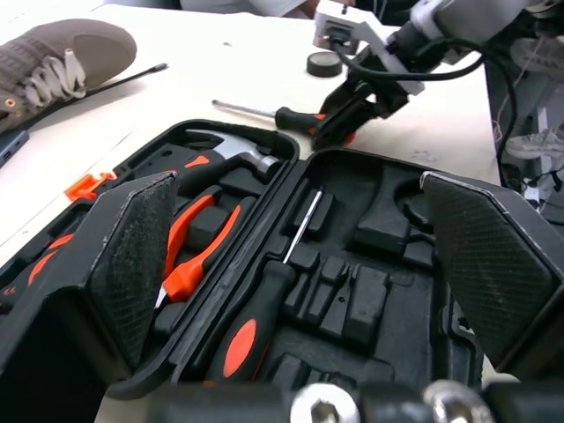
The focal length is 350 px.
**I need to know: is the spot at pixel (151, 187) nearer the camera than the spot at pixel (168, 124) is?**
Yes

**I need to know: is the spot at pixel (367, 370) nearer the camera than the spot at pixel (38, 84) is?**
Yes

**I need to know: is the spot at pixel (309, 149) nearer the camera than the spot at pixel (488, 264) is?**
No

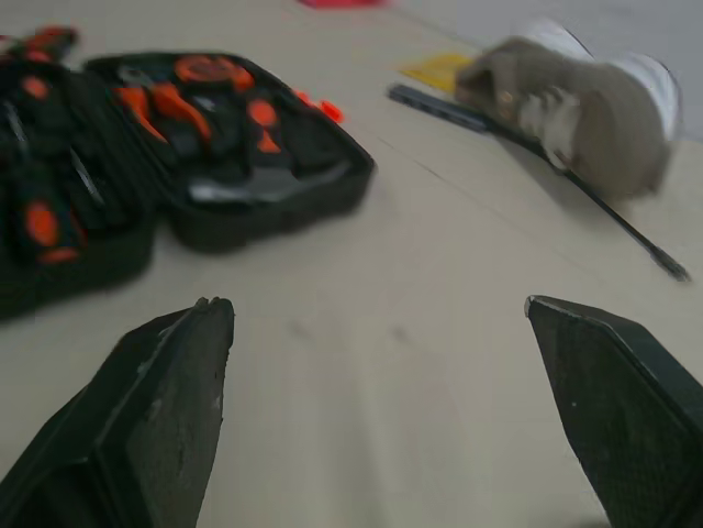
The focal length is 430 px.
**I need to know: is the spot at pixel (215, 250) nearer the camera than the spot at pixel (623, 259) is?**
Yes

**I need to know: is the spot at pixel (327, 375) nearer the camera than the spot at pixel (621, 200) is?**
Yes

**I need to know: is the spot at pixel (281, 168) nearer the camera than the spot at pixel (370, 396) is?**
No

